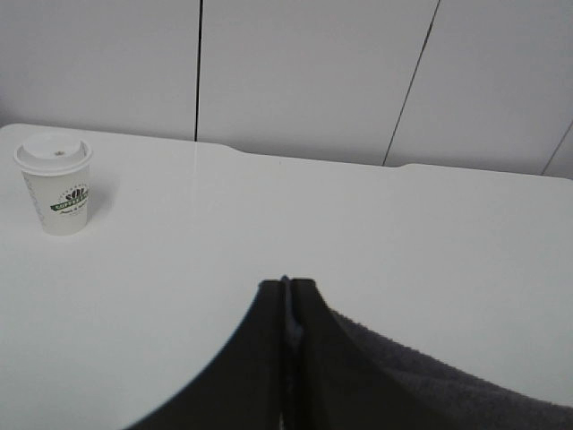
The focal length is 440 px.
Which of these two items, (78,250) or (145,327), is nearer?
(145,327)

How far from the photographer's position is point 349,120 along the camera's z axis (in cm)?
90.6

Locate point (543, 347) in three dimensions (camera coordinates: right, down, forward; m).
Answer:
(0.345, 0.203, 0.596)

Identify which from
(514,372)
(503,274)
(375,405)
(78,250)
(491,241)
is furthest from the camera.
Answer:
(491,241)

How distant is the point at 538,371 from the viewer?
22.10 inches

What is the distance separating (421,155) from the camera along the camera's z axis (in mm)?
980

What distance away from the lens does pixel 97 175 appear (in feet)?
2.443

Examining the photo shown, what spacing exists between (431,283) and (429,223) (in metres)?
0.157

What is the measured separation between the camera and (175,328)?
52.7 centimetres

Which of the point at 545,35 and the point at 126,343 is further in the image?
the point at 545,35

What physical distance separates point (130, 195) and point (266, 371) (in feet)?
2.250

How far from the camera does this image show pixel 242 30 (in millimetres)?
776

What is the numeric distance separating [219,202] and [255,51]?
28.5 centimetres

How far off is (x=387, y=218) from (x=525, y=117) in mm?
425

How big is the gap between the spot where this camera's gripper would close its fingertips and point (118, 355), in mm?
433

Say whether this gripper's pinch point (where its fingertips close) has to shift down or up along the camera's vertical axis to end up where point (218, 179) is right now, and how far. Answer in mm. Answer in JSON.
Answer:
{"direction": "up", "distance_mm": 60}

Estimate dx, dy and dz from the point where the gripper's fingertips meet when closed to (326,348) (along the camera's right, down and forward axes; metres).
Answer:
(0.008, -0.003, -0.038)

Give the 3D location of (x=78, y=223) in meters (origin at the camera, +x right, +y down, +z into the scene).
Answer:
(-0.287, 0.039, 0.619)

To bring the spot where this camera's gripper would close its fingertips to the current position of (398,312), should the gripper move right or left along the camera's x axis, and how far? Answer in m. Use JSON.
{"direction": "right", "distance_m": 0.155}

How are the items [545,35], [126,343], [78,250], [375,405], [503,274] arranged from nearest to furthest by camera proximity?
[375,405]
[126,343]
[78,250]
[503,274]
[545,35]

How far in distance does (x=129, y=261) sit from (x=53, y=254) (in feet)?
0.317

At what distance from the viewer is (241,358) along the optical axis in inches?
3.12

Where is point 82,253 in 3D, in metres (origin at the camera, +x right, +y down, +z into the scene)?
(-0.271, 0.077, 0.598)

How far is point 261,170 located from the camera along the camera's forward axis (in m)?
0.843

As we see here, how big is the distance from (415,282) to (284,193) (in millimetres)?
271

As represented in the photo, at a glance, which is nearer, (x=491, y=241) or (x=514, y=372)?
(x=514, y=372)

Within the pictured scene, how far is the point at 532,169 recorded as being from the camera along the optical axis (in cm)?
104.6
